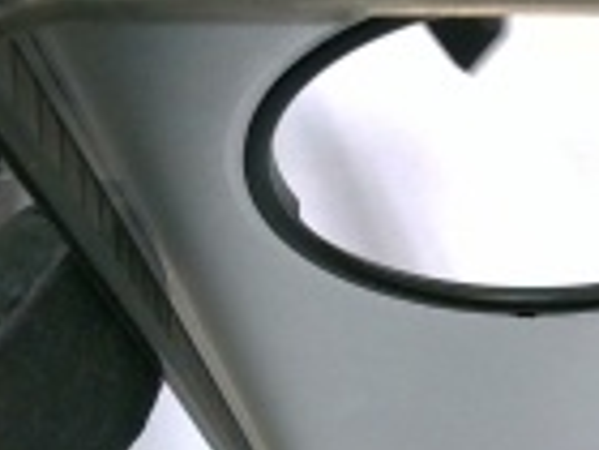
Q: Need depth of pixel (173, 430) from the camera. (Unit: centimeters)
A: 28.4 cm
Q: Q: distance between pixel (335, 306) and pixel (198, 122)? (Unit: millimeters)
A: 28 mm
